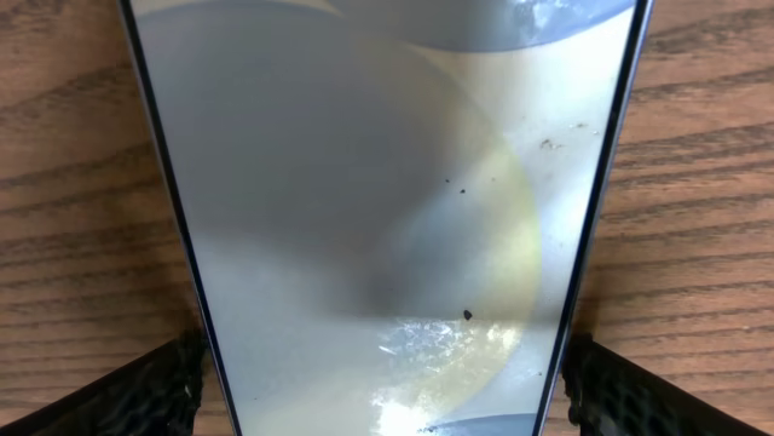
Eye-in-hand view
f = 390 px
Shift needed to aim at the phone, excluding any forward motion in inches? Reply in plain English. 0.0in to the right and 2.2in up to line up with the phone.
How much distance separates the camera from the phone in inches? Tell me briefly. About 2.5in from the camera.
